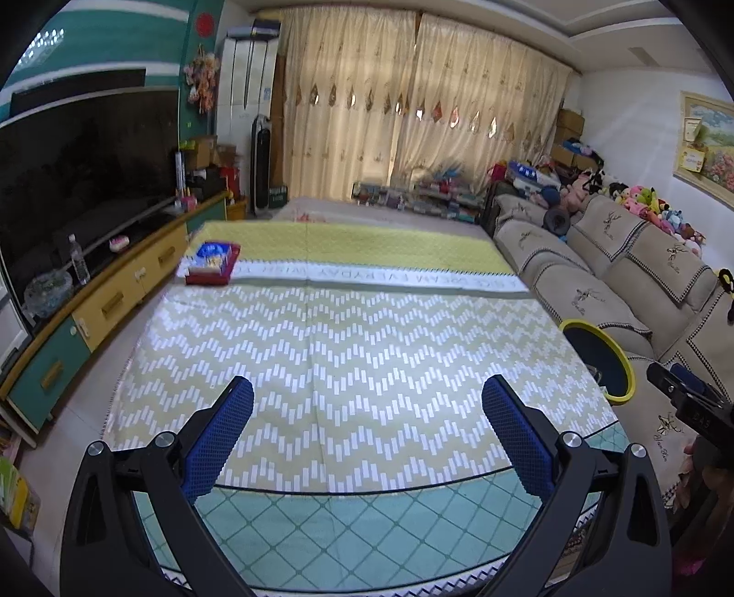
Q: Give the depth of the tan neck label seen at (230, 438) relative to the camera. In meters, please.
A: Not in frame
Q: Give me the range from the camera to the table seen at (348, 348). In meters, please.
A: 0.30
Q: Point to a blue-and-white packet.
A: (211, 251)
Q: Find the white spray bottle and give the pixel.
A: Not in this picture
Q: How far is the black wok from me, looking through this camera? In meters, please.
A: Not in this picture
